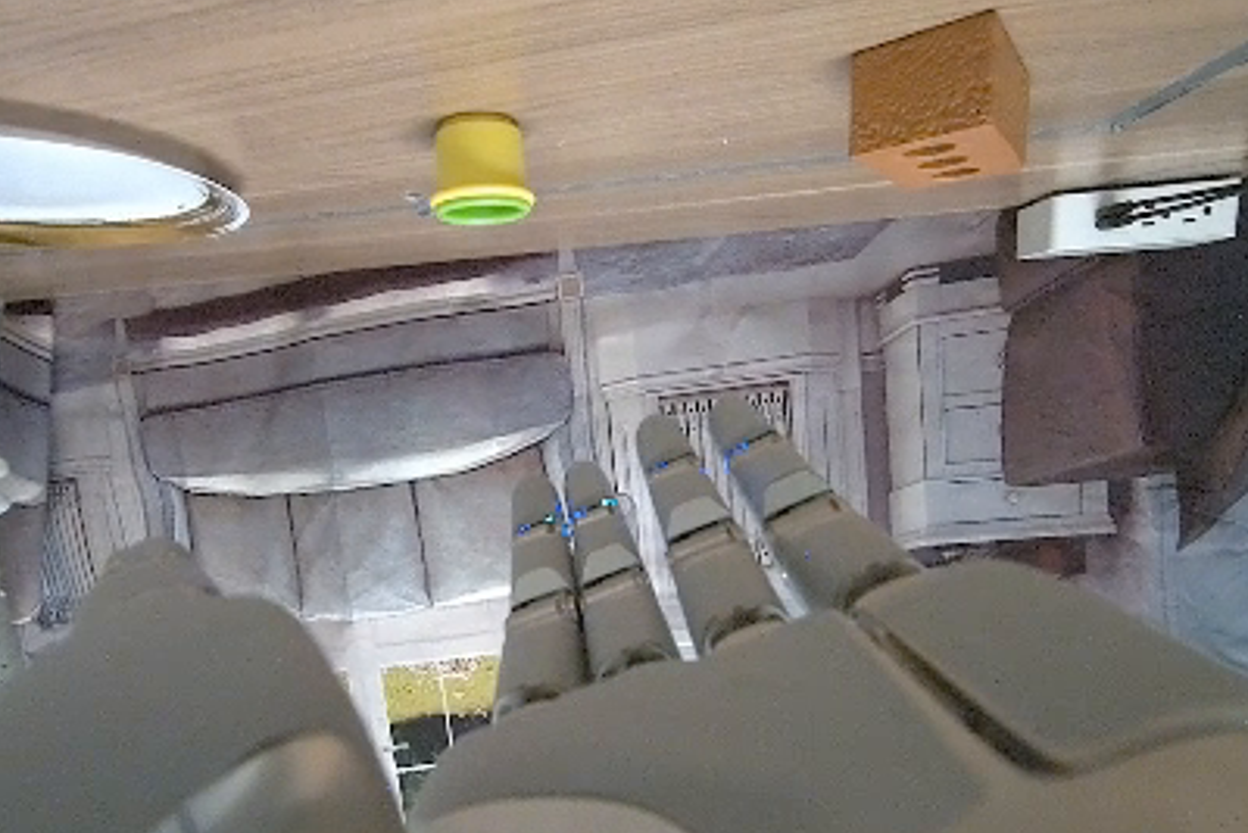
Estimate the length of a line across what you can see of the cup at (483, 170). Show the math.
Physical size ≈ 4.6 cm
Opposite edges: (435, 170), (525, 170)
Apparent size = 525 - 435 = 90 px
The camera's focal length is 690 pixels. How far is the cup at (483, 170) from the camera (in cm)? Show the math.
Distance = focal length * physical size / apparent size = 690 * 4.6 / 90 = 35.3 cm
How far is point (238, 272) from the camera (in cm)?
77.4
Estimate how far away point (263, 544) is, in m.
0.91
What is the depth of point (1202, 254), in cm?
70.6
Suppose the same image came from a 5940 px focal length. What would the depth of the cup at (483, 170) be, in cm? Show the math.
Distance = focal length * physical size / apparent size = 5940 * 4.6 / 90 = 303.6 cm
